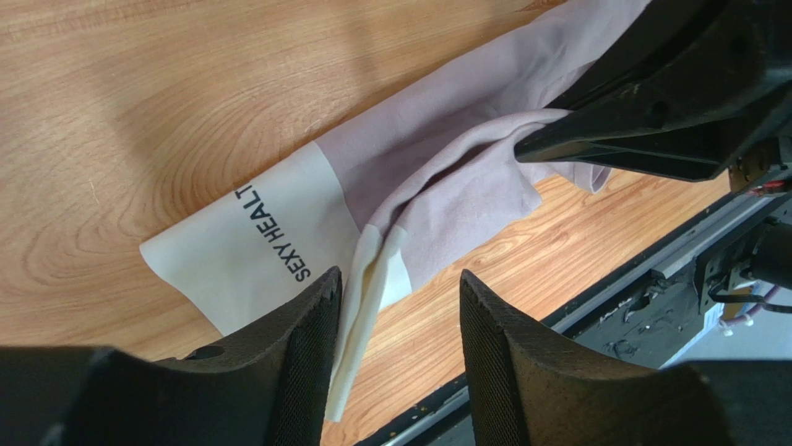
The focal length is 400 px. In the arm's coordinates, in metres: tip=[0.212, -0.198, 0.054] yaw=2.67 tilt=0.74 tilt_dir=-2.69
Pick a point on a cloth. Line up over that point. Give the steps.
Cloth: at (403, 189)
Where the gripper would land: (389, 270)
Offset right in the image ≈ 0.011 m
Offset up in the image ≈ 0.028 m
Image right, in the arm's axes = (cos(yaw), sin(yaw)) = (cos(2.67), sin(2.67)) = (-0.891, 0.454)
Image up, in the arm's axes = (-sin(yaw), cos(yaw)) = (-0.454, -0.891)
Move = offset right · image right + offset up · image up = 0.011 · (-0.891, 0.454) + 0.028 · (-0.454, -0.891) = (-0.023, -0.020) m
New position = tip + move = (0.212, -0.198) + (-0.023, -0.020) = (0.189, -0.218) m
Distance to move = √((-0.023)² + (-0.020)²) = 0.030 m
Already lined up (within 0.02 m)? 0.030 ≥ 0.02, so no
